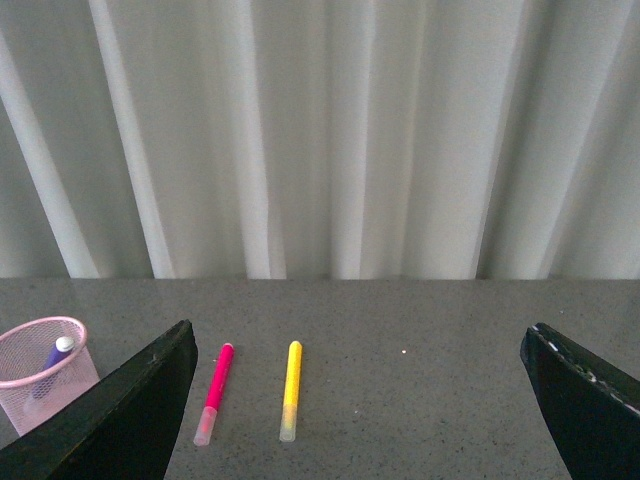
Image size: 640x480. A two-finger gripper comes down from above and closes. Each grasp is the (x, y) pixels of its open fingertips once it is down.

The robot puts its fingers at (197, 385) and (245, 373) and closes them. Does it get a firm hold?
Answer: Yes

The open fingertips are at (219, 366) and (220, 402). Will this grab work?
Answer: No

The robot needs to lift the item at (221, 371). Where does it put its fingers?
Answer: [[204, 383], [234, 383]]

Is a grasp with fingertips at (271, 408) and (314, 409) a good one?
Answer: No

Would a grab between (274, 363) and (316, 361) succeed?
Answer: Yes

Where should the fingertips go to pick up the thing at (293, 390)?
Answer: [[278, 377], [309, 378]]

